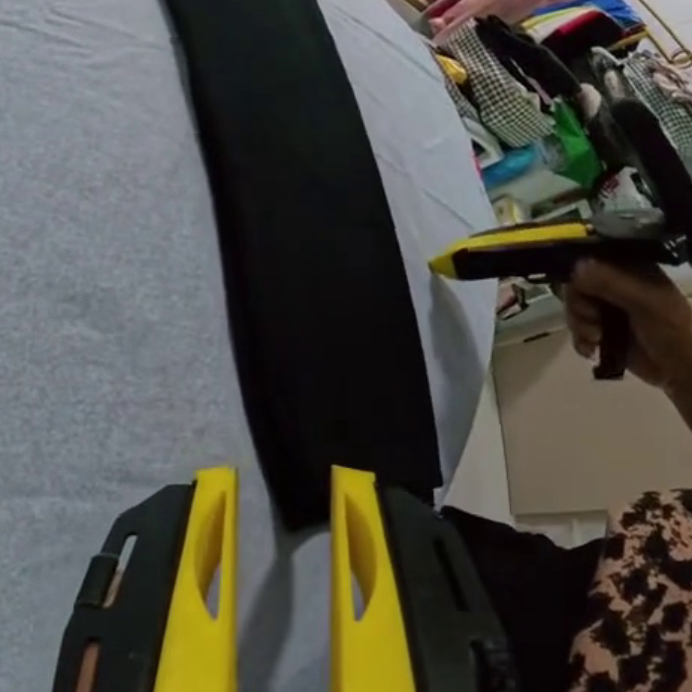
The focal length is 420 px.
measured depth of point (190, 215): 8.2 inches.
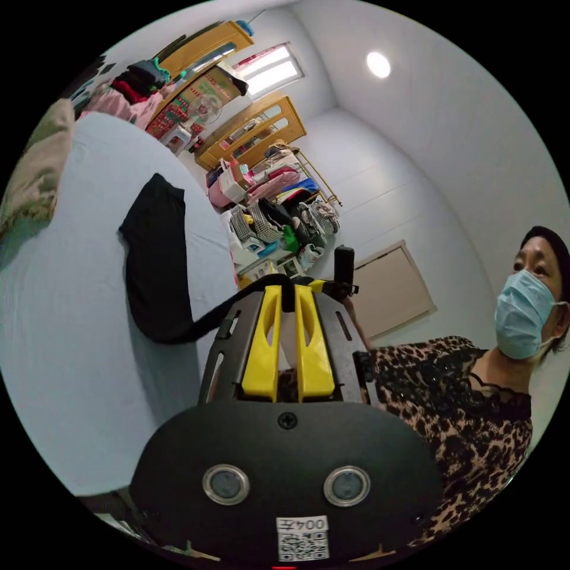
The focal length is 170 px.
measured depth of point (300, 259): 80.5 inches.
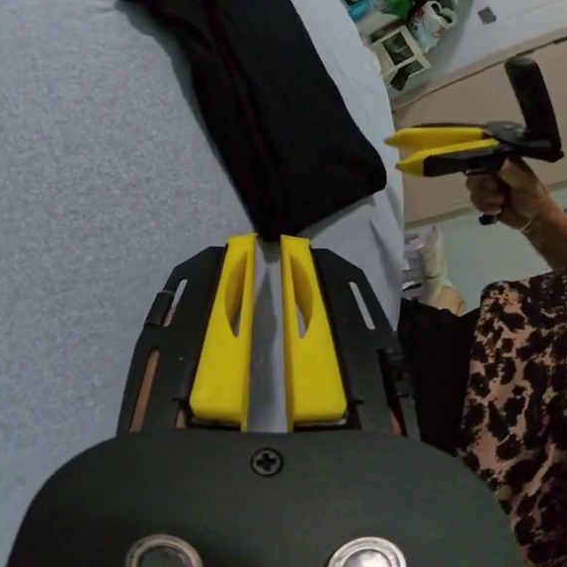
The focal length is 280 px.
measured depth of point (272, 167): 7.9 inches.
